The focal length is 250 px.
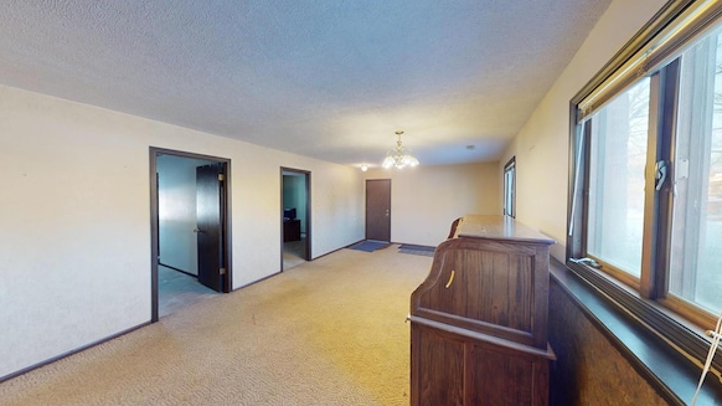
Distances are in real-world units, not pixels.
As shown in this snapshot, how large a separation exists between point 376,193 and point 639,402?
21.9 feet

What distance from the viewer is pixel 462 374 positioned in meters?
1.36

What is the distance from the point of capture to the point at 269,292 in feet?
12.2

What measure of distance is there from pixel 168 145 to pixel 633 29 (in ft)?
12.5

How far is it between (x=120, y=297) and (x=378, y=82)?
3.26 m

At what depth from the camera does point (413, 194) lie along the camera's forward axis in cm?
686

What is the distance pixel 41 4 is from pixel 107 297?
2.52 m

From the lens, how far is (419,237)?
6820mm

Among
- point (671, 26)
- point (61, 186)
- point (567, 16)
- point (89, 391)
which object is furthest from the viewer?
point (61, 186)

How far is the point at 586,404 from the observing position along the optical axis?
114 cm

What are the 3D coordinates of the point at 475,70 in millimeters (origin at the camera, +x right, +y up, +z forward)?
(763, 888, 1654)

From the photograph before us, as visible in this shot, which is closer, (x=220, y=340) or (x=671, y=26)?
(x=671, y=26)

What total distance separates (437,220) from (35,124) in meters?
6.60

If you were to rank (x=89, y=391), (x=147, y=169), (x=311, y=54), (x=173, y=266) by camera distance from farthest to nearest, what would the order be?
1. (x=173, y=266)
2. (x=147, y=169)
3. (x=89, y=391)
4. (x=311, y=54)

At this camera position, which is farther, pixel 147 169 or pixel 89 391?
pixel 147 169

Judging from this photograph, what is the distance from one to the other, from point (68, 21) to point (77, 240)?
2.00 m

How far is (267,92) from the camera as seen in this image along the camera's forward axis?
2016 millimetres

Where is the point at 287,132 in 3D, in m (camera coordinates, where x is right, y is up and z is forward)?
(-0.96, 0.92, 3.23)

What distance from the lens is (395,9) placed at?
1118 mm

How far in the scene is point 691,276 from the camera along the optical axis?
81cm

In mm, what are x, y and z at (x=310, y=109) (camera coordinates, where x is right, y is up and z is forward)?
(-487, 901, 2404)

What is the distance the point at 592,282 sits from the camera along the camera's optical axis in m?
1.22

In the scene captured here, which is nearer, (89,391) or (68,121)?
(89,391)
